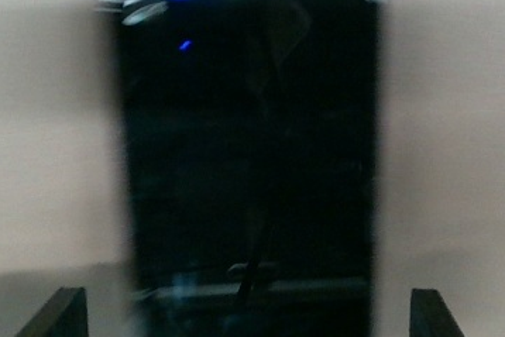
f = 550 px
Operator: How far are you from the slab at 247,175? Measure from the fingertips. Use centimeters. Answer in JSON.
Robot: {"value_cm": 4.5}
